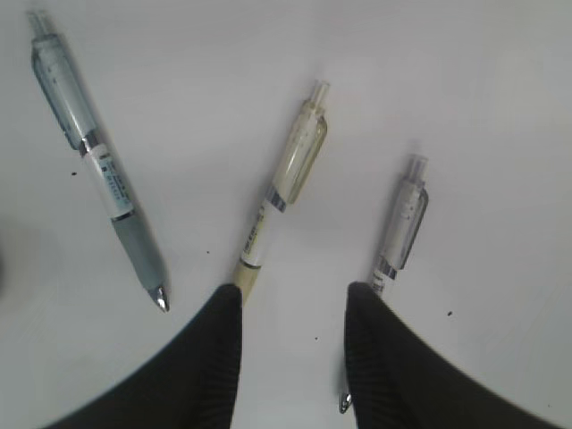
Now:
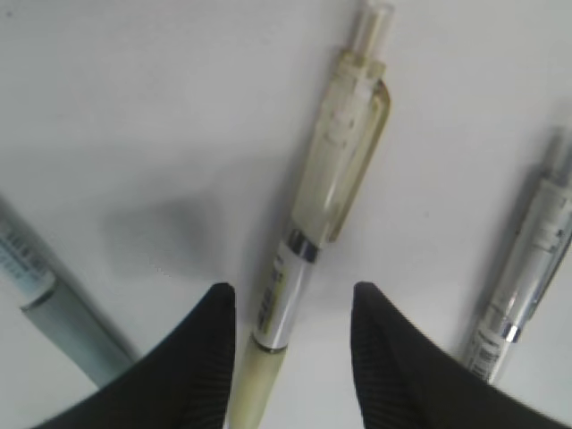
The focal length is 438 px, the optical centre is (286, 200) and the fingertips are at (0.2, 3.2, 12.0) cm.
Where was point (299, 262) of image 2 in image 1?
[274, 210]
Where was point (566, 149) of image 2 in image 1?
[415, 165]
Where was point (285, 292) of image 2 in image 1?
[264, 227]
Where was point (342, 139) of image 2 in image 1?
[301, 142]
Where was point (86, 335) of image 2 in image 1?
[142, 245]
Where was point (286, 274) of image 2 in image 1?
[265, 217]
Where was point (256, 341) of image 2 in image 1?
[242, 261]
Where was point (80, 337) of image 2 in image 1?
[139, 245]
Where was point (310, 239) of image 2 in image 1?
[281, 197]
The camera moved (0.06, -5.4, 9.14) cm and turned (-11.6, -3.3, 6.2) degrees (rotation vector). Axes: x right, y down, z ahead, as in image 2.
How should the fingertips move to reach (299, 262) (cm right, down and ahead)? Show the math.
Same point in image 1: (274, 210)
Lens distortion: small
Without the rotation = (274, 210) rotated by (11.6, 3.3, -6.2) degrees = (296, 120)
Shift in y = 120 - 262 = -142 px
Pixels from centre = 120 - 200 = -80 px
Depth = (focal length * move down - pixels from centre * move ahead) / shift = (438 * (-5.4) - (-80) * 9.14) / (-142) = (-2365.2 - (-731.2)) / (-142) = -1634 / (-142) = 11.5 cm
Right of the camera = (x - centre x) * depth / focal length = (299 - 286) * 11.5 / 438 = 0.3 cm
Down from the camera = (y - centre y) * depth / focal length = (262 - 200) * 11.5 / 438 = 1.6 cm
From the fingertips = (right, down, depth) - fingertips = (0.3, 1.6, 11.5) - (0.2, 3.2, 12.0) = (0.1, -1.6, -0.5) cm
Between the fingers? maybe
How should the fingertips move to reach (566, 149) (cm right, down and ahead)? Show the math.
Same point in image 1: (415, 165)
Lens distortion: small
Without the rotation = (415, 165) rotated by (11.6, 3.3, -6.2) degrees = (439, 55)
Shift in x = 439 - 566 = -127 px
Pixels from centre = 439 - 286 = 153 px
Depth = (focal length * move right - pixels from centre * move ahead) / shift = (438 * 0.06 - 153 * 9.14) / (-127) = (26.28 - 1398.42) / (-127) = -1372.14 / (-127) = 10.8 cm
Right of the camera = (x - centre x) * depth / focal length = (566 - 286) * 10.8 / 438 = 6.9 cm
Down from the camera = (y - centre y) * depth / focal length = (149 - 200) * 10.8 / 438 = -1.3 cm
From the fingertips = (right, down, depth) - fingertips = (6.9, -1.3, 10.8) - (0.2, 3.2, 12.0) = (6.7, -4.5, -1.2) cm
Between the fingers? no
